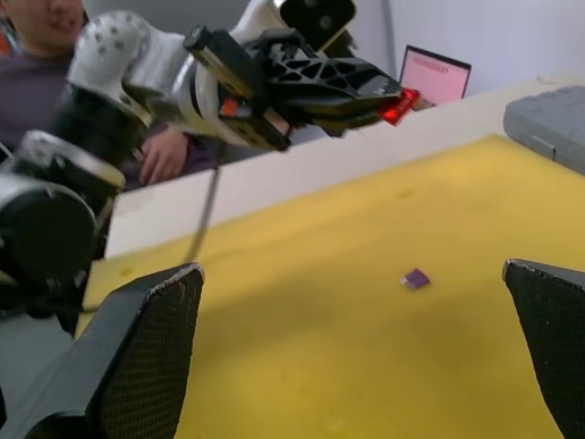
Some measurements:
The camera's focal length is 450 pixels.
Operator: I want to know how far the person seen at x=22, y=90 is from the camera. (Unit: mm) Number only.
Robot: 910
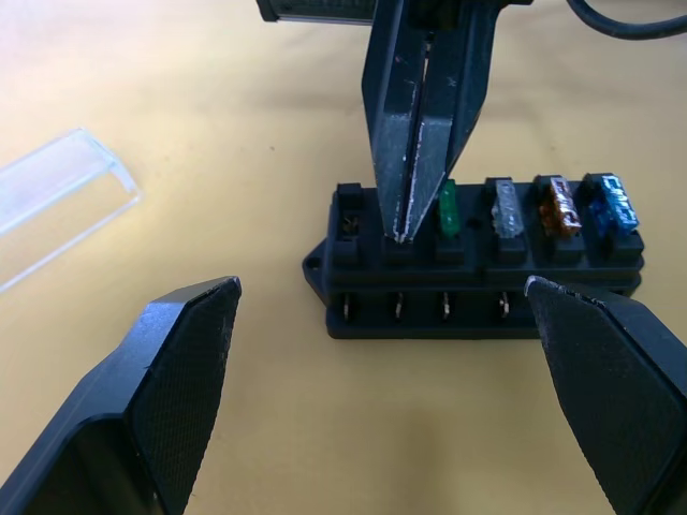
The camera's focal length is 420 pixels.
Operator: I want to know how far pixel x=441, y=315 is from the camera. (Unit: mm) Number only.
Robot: 134
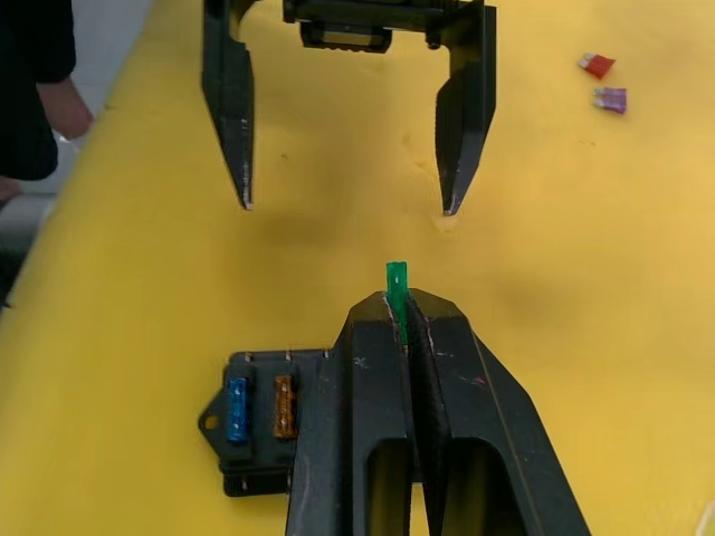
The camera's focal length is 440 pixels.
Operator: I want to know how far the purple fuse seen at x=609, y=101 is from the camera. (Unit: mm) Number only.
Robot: 274
